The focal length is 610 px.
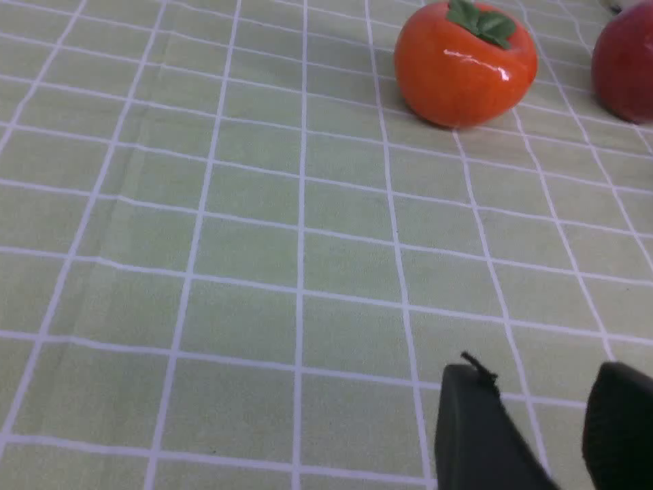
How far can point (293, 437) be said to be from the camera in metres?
0.21

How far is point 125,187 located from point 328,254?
0.10 metres

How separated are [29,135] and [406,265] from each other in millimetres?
186

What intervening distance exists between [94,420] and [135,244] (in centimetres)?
8.1

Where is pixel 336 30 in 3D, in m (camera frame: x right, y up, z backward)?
(0.007, 0.153, -0.442)

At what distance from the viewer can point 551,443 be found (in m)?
0.24

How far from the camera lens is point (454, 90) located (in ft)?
1.15

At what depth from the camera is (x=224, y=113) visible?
0.34m

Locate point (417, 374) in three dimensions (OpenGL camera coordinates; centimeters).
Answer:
(3.6, -5.2, -24.6)

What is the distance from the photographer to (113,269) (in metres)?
0.24

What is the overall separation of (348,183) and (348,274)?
6.6cm

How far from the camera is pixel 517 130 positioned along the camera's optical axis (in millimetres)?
409

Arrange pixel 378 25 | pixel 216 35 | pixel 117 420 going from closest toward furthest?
pixel 117 420, pixel 216 35, pixel 378 25

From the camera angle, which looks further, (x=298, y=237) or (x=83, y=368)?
(x=298, y=237)

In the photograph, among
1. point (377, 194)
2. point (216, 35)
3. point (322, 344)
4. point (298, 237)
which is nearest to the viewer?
point (322, 344)

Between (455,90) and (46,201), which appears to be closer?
(46,201)

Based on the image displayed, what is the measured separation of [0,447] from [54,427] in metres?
0.02

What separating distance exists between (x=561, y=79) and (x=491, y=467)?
1.496ft

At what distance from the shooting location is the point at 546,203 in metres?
0.36

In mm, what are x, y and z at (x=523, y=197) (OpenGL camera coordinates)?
(112, 27, -356)

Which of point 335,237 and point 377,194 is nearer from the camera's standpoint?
point 335,237

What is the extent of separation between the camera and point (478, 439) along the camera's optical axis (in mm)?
90

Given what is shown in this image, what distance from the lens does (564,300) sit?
30.3cm
